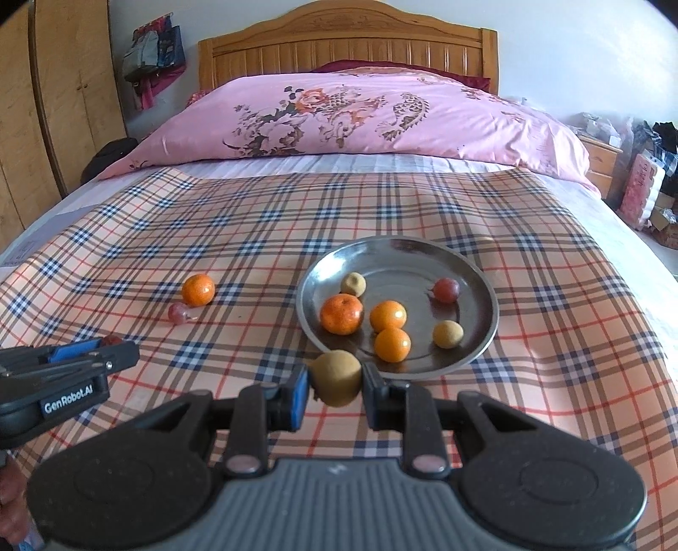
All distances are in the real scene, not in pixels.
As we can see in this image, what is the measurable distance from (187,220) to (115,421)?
0.430 meters

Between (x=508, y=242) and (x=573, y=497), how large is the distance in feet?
1.338

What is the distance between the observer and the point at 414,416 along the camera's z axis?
0.076 metres

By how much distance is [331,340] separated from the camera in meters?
0.303

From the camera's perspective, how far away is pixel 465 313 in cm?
32.7

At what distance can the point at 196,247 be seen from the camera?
1.564 ft

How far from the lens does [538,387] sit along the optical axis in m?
0.241

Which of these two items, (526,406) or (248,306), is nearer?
(526,406)

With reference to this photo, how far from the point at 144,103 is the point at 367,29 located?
1.719 m

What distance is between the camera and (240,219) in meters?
0.530

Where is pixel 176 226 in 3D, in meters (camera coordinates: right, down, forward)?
(-0.312, -0.136, 0.542)

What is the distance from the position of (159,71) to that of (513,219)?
2463 mm

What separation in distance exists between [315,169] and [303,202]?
0.238 metres

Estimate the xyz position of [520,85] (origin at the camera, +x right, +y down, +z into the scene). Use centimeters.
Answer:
(118.8, -139.0, 147.1)

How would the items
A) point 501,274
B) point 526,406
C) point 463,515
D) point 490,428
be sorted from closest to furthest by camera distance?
point 463,515, point 490,428, point 526,406, point 501,274

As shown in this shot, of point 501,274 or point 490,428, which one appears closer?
point 490,428

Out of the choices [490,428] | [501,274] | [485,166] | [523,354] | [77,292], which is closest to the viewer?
[490,428]

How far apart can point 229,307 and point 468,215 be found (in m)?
0.366

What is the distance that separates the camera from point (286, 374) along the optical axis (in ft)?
0.932

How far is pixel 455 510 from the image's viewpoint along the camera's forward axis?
0.043 m

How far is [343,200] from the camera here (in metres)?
0.532

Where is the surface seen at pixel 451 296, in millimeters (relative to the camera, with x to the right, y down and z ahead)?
(123, -1, 331)

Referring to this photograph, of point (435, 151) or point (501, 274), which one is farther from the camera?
point (435, 151)
